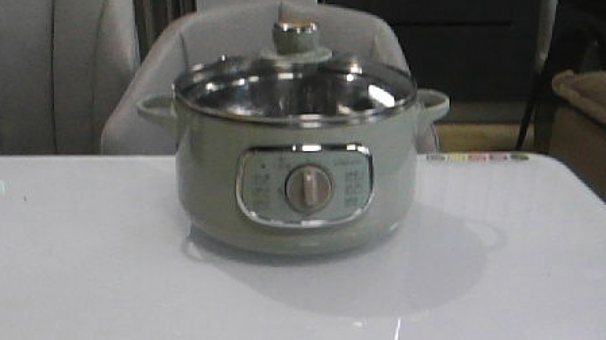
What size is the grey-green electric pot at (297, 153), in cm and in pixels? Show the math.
Actual size ≈ 25.2 cm
Opposite edges: (184, 207), (415, 86)
Apparent size = sqrt((415 - 184)^2 + (207 - 86)^2) = 261 px
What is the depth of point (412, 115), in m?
0.621
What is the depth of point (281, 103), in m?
0.610
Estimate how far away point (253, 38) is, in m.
1.016
